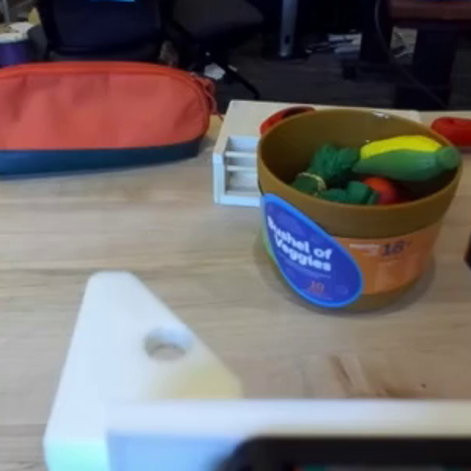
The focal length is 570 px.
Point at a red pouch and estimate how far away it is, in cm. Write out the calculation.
Pixel: (90, 112)
Endpoints: (84, 61), (94, 169)
Apparent size = sqrt((94 - 84)**2 + (169 - 61)**2) = 108 px
Real size ~ 10.5 cm
Depth = focal length * real size / apparent size = 570 * 10.5 / 108 = 55.4 cm
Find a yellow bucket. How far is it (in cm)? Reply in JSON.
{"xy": [352, 248], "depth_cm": 36.4}
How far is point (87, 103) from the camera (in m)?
0.548
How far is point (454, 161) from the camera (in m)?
0.383
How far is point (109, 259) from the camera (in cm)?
45.9
